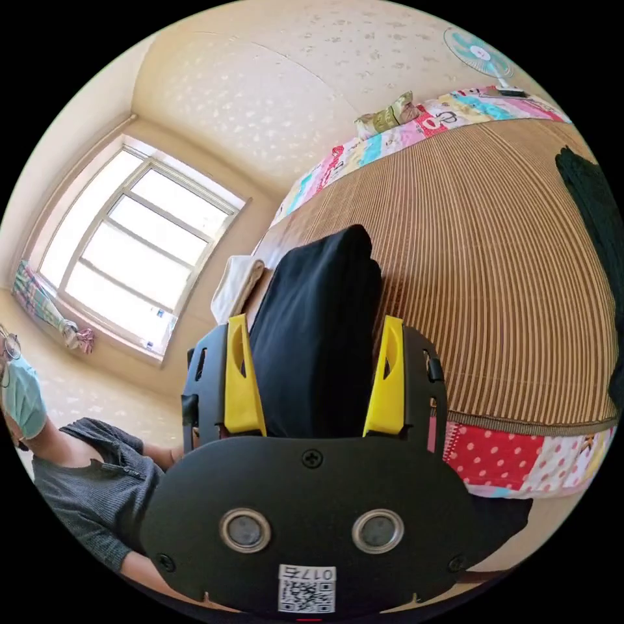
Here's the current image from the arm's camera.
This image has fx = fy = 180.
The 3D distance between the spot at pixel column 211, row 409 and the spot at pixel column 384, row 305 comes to 26.6 cm.
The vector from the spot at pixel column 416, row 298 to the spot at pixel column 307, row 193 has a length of 107.0 cm.
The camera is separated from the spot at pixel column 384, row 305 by 27.3 cm.
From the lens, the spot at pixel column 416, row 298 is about 23.8 cm away.
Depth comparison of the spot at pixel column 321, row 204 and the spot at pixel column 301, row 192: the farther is the spot at pixel column 301, row 192.
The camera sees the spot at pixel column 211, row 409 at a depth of 6.3 cm.
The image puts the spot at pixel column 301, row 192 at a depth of 111.4 cm.
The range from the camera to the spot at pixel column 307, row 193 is 98.1 cm.
